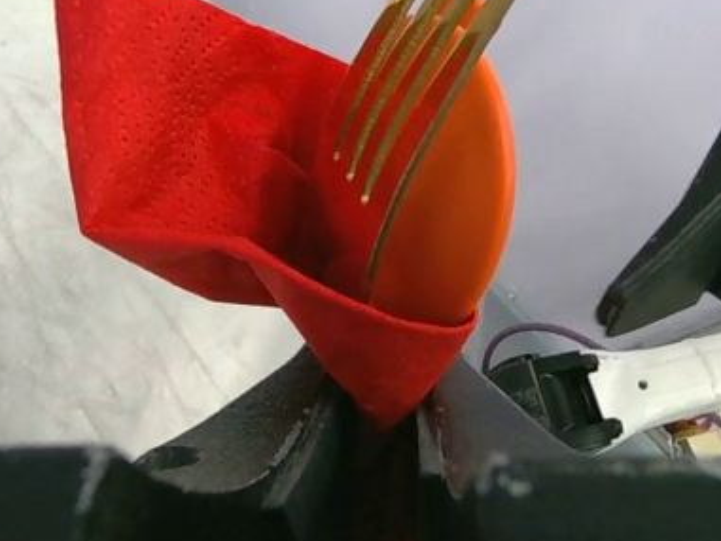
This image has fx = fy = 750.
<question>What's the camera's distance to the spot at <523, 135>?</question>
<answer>0.719 metres</answer>
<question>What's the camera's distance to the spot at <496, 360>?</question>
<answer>0.745 metres</answer>
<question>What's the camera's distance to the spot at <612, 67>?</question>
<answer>0.652 metres</answer>
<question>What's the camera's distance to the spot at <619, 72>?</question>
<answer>0.654 metres</answer>
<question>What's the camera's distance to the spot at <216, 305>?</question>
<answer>0.496 metres</answer>
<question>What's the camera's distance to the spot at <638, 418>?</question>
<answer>0.483 metres</answer>
